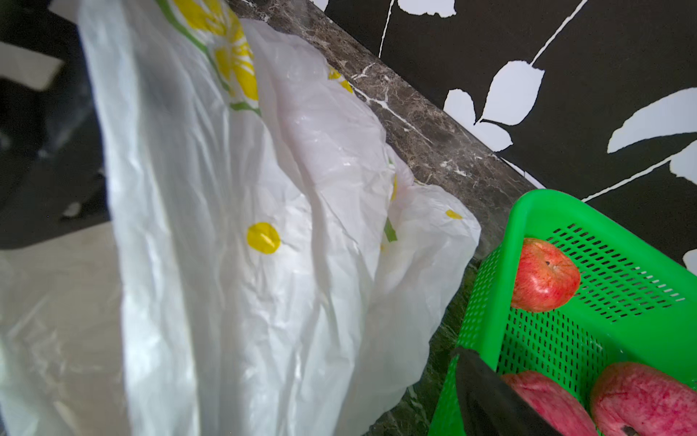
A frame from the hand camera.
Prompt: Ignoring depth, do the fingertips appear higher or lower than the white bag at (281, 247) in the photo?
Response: lower

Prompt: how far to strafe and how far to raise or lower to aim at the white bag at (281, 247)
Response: left 3.2 cm / up 3.3 cm

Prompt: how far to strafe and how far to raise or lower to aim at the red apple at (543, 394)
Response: right 14.6 cm / down 10.4 cm

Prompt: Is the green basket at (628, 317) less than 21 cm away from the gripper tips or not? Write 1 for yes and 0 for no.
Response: 0

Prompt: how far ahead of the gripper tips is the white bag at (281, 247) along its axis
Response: 2.6 cm

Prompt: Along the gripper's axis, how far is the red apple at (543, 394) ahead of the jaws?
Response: 5.2 cm

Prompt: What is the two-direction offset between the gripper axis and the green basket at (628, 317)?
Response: right 32.2 cm / down 12.7 cm

